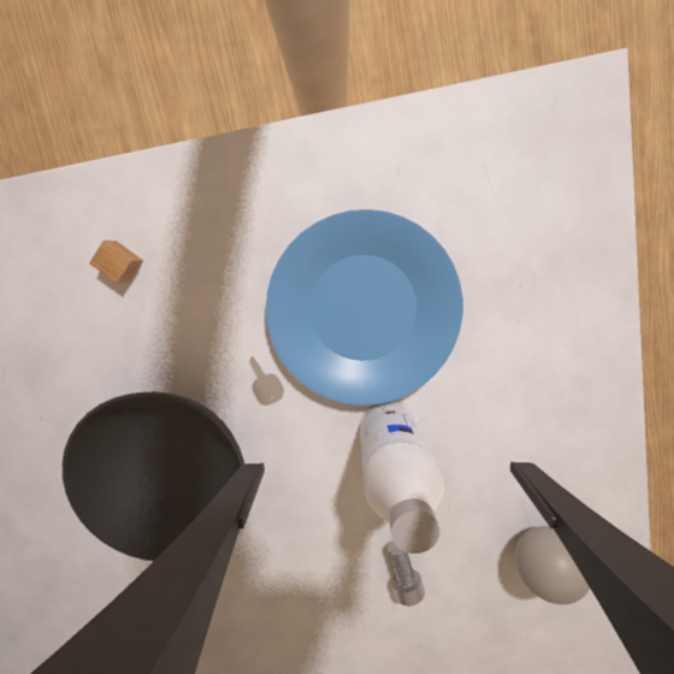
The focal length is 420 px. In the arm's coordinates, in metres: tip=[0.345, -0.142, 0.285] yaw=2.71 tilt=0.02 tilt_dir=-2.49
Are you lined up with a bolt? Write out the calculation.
Bolt: pixel (405, 578)
Where the gripper would land: (362, 344)
Error right in the picture ≈ 0.041 m
Error up in the picture ≈ -0.237 m
Picture right, in the arm's axes = (cos(yaw), sin(yaw)) = (cos(2.71), sin(2.71)) = (-0.908, 0.418)
Picture up, in the arm's axes = (-sin(yaw), cos(yaw)) = (-0.418, -0.908)
Move = error right × picture right + error up × picture up = 0.041 × (-0.908, 0.418) + (-0.237) × (-0.418, -0.908) = (0.062, 0.232) m
New position = tip + move = (0.345, -0.142) + (0.062, 0.232) = (0.407, 0.090) m
Length of the move = √(0.062² + 0.232²) = 0.240 m
Lined up (within 0.02 m)? 0.240 ≥ 0.02, so no
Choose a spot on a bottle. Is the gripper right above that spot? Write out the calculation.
Bottle: pixel (401, 476)
Where the gripper would land: (362, 344)
Error right in the picture ≈ 0.021 m
Error up in the picture ≈ -0.065 m
Picture right, in the arm's axes = (cos(yaw), sin(yaw)) = (cos(2.71), sin(2.71)) = (-0.908, 0.418)
Picture up, in the arm's axes = (-sin(yaw), cos(yaw)) = (-0.418, -0.908)
Move = error right × picture right + error up × picture up = 0.021 × (-0.908, 0.418) + (-0.065) × (-0.418, -0.908) = (0.008, 0.068) m
New position = tip + move = (0.345, -0.142) + (0.008, 0.068) = (0.353, -0.074) m
Length of the move = √(0.008² + 0.068²) = 0.068 m
Lined up (within 0.02 m)? 0.068 ≥ 0.02, so no
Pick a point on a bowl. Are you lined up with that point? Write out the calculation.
Bowl: pixel (146, 468)
Where the gripper would land: (362, 344)
Error right in the picture ≈ -0.219 m
Error up in the picture ≈ -0.125 m
Picture right, in the arm's axes = (cos(yaw), sin(yaw)) = (cos(2.71), sin(2.71)) = (-0.908, 0.418)
Picture up, in the arm's axes = (-sin(yaw), cos(yaw)) = (-0.418, -0.908)
Move = error right × picture right + error up × picture up = -0.219 × (-0.908, 0.418) + (-0.125) × (-0.418, -0.908) = (0.251, 0.022) m
New position = tip + move = (0.345, -0.142) + (0.251, 0.022) = (0.596, -0.120) m
Length of the move = √(0.251² + 0.022²) = 0.252 m
Lined up (within 0.02 m)? 0.252 ≥ 0.02, so no
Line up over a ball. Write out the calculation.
Ball: pixel (549, 567)
Where the gripper would land: (362, 344)
Error right in the picture ≈ 0.166 m
Error up in the picture ≈ -0.197 m
Picture right, in the arm's axes = (cos(yaw), sin(yaw)) = (cos(2.71), sin(2.71)) = (-0.908, 0.418)
Picture up, in the arm's axes = (-sin(yaw), cos(yaw)) = (-0.418, -0.908)
Move = error right × picture right + error up × picture up = 0.166 × (-0.908, 0.418) + (-0.197) × (-0.418, -0.908) = (-0.068, 0.248) m
New position = tip + move = (0.345, -0.142) + (-0.068, 0.248) = (0.277, 0.106) m
Length of the move = √((-0.068)² + 0.248²) = 0.257 m
Lined up to begin with (within 0.02 m)? 0.257 ≥ 0.02, so no
